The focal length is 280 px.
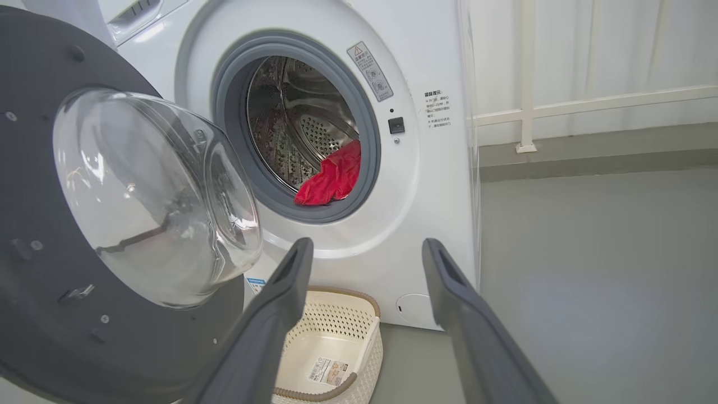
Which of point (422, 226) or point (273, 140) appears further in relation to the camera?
point (273, 140)

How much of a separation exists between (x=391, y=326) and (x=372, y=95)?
0.488 meters

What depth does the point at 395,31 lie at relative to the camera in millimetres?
315

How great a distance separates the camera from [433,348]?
1.769ft

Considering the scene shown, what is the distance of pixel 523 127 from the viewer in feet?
3.196

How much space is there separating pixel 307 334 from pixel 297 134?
53.3cm

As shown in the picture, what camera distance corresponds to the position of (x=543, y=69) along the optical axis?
0.904m

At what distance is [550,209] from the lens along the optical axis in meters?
0.818

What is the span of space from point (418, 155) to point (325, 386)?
1.561 ft

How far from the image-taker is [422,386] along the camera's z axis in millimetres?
481

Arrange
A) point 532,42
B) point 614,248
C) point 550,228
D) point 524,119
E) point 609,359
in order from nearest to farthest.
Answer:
point 609,359 < point 614,248 < point 550,228 < point 532,42 < point 524,119

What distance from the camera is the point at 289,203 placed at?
57.3 cm

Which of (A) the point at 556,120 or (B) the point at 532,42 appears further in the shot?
(A) the point at 556,120

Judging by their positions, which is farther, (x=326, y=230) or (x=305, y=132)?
(x=305, y=132)

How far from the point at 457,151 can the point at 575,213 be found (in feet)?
2.157

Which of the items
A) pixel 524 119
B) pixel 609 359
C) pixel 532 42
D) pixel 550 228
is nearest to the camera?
pixel 609 359

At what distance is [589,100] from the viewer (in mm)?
890

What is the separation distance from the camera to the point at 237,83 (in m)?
0.467

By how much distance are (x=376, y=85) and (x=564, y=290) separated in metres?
0.585

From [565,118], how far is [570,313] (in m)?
0.785

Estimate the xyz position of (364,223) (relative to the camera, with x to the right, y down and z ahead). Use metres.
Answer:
(0.013, 0.046, 0.503)

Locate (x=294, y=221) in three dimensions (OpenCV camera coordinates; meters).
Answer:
(-0.132, 0.047, 0.568)

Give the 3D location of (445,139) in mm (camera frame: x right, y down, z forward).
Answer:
(114, -77, 356)
